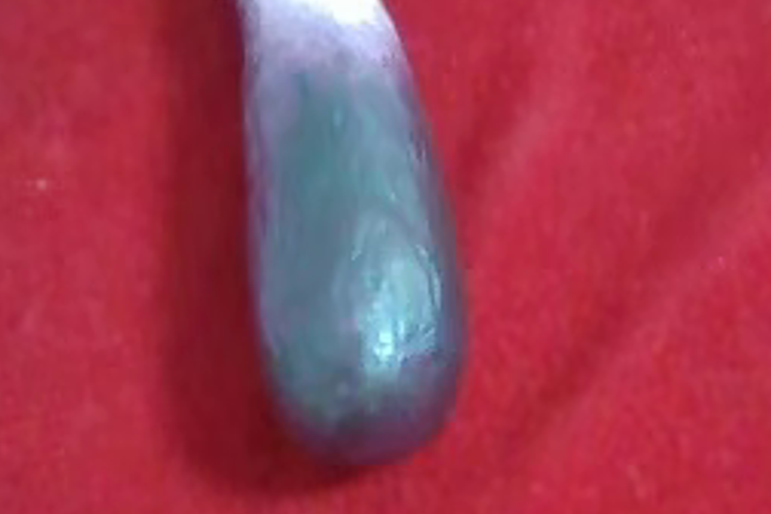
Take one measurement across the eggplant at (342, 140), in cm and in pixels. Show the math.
Actual size ≈ 3.7 cm
Edge pixels: (246, 151), (429, 132)
Apparent size = √((429 − 246)² + (151 − 132)²) = 184 px
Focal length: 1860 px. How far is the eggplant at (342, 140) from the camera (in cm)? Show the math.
Distance = focal length × actual size ÷ apparent size = 1860 × 3.7 ÷ 184 = 37.4 cm
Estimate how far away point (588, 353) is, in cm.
39.5
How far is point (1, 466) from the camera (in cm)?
38.0
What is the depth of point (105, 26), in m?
0.429
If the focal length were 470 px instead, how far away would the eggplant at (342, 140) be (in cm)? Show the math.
Distance = focal length × actual size ÷ apparent size = 470 × 3.7 ÷ 184 = 9.5 cm
